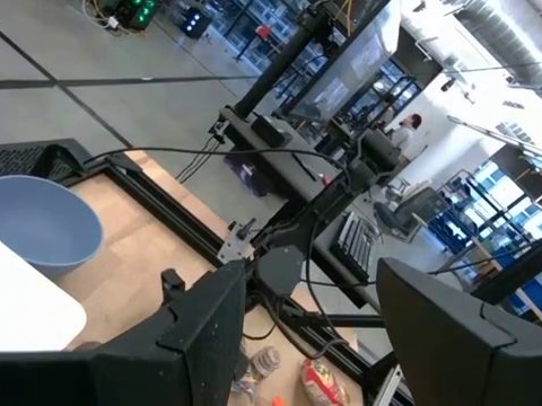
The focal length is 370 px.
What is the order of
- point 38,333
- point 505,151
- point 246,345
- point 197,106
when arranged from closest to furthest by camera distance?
point 38,333, point 246,345, point 197,106, point 505,151

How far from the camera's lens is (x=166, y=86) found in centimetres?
389.1

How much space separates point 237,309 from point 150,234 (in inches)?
25.16

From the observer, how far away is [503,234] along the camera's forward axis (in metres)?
4.660

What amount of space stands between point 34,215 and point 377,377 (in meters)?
0.722

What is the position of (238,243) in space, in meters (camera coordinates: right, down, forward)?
(-0.073, 0.092, 0.841)

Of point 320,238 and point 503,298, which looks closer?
point 503,298

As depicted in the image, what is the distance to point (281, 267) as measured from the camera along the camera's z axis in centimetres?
48.8

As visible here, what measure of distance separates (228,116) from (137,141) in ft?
5.752

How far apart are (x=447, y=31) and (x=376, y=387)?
16.402ft

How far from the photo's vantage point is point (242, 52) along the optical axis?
516.1cm

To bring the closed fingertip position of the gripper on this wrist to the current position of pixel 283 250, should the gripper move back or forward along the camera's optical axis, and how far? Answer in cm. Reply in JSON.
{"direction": "forward", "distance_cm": 38.8}

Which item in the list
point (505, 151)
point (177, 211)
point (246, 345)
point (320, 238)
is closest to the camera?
point (246, 345)

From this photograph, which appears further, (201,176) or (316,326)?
(201,176)

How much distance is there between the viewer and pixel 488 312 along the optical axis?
0.069 meters

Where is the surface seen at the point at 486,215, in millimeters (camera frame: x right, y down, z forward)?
(2802, 170, 4701)

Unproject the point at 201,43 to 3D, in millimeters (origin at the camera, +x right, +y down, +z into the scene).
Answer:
(-989, -2280, 5238)

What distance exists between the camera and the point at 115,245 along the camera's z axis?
608mm

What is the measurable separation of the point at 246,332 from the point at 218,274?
2.041 feet

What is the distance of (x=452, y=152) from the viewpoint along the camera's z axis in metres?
4.807

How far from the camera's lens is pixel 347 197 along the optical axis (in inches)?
22.66

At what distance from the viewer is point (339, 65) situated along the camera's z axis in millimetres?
1042

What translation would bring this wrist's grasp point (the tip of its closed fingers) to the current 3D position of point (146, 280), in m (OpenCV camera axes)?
(-0.215, 0.106, 0.488)

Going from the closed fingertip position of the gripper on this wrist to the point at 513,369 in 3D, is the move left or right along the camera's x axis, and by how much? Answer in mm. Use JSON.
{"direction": "right", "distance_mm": 24}

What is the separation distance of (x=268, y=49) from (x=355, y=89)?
12.980ft

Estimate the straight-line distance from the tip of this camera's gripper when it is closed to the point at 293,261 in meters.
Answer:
0.392

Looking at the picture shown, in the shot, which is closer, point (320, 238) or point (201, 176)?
point (320, 238)
